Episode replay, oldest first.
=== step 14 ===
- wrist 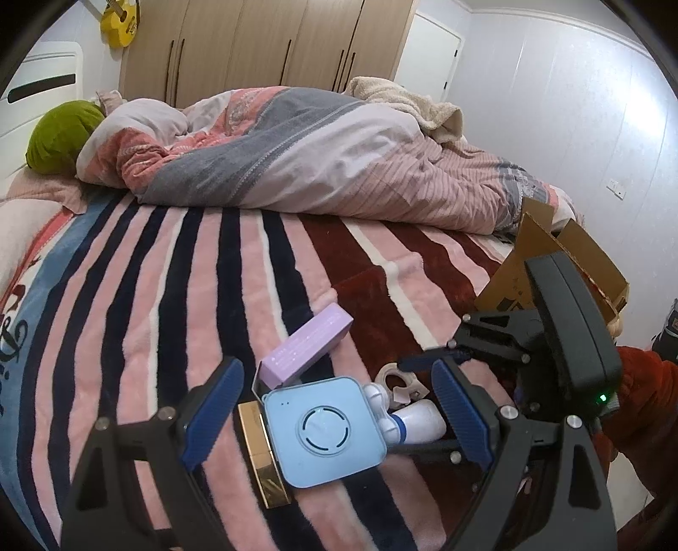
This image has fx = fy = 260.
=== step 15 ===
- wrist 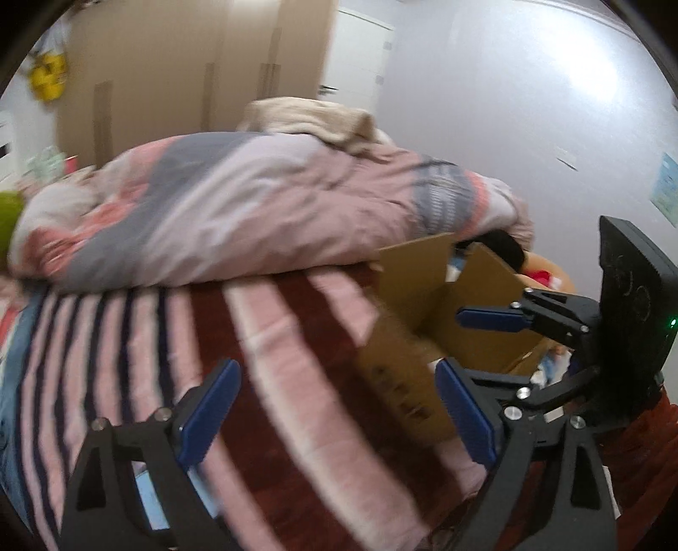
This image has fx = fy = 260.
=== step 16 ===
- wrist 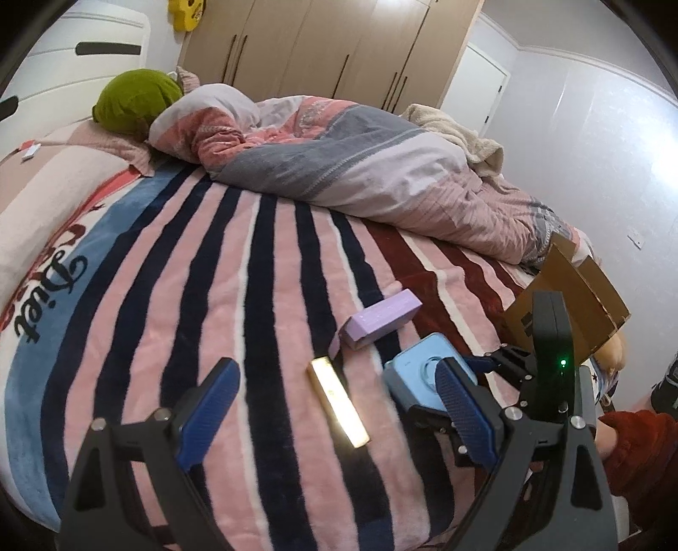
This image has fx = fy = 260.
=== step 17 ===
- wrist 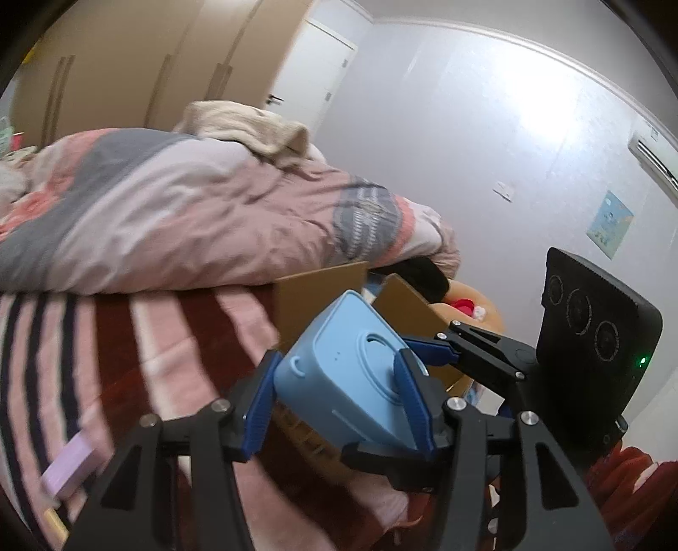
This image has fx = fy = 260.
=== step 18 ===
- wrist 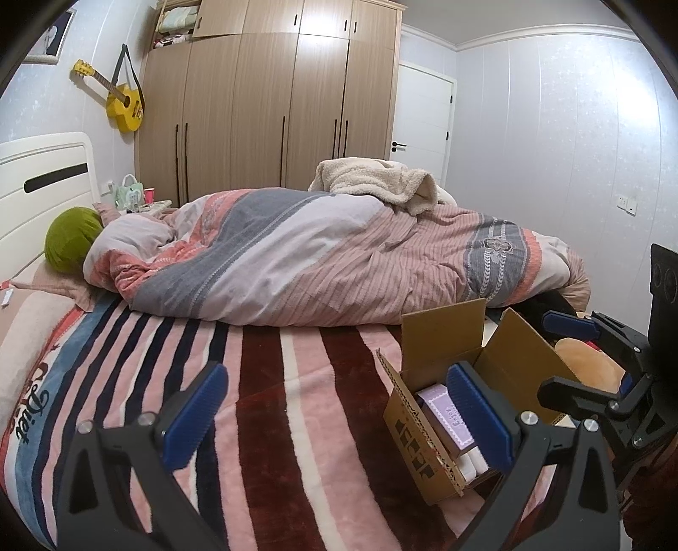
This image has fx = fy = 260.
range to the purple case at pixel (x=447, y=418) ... 26 centimeters.
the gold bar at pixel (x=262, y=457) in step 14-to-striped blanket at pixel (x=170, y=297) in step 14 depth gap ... 9 centimeters.
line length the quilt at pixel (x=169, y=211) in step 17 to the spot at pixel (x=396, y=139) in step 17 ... 225 centimeters.
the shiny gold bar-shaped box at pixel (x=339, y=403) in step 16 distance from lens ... 20 centimeters.
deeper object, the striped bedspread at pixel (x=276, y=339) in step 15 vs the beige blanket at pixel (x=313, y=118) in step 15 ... The beige blanket.
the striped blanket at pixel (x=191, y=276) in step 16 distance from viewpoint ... 26 centimeters.
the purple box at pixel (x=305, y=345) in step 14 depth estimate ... 20 centimeters.
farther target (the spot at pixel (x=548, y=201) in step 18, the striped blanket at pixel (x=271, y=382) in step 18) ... The spot at pixel (x=548, y=201) in step 18.
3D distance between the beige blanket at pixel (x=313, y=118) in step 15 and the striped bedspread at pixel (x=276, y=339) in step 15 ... 65 centimeters.
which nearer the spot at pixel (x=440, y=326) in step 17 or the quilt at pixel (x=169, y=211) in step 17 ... The spot at pixel (x=440, y=326) in step 17.
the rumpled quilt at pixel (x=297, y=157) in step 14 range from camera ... 39 centimeters.
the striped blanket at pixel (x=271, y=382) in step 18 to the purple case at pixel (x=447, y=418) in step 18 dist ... 26 centimeters.
